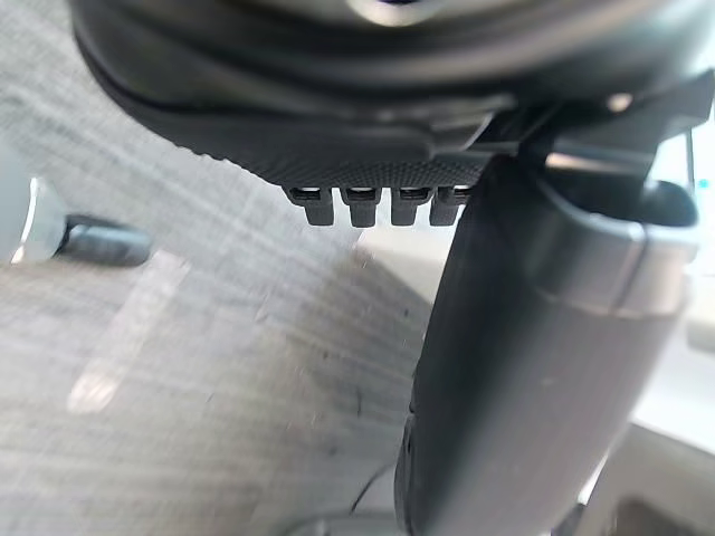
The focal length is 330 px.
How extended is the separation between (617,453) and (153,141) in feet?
2.737

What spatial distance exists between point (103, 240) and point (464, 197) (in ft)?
1.966

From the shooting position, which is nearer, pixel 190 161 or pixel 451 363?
pixel 451 363

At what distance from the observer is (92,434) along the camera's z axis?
1.928 feet

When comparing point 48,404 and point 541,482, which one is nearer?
point 541,482

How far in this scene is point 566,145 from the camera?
4.6 cm

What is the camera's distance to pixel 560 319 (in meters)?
0.046

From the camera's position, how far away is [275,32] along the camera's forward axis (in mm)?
39

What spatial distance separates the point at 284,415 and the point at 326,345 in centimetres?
20.2

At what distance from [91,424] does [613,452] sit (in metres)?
0.835

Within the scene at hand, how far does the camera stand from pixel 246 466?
80.4 cm

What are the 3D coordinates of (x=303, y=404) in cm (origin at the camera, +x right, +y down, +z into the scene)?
(-18.1, 31.2, 87.1)

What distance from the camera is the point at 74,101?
477 mm

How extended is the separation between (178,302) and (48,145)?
0.296 m

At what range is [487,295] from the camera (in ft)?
0.170

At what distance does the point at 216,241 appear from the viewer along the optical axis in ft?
2.083

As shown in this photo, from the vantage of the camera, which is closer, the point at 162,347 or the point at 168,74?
the point at 168,74

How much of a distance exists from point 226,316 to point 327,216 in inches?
23.80

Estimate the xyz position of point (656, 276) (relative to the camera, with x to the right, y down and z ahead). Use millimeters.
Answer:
(37, -1, 43)

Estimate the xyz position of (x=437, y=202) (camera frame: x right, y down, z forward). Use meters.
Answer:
(0.024, -0.031, 0.122)

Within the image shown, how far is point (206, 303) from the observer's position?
0.651m
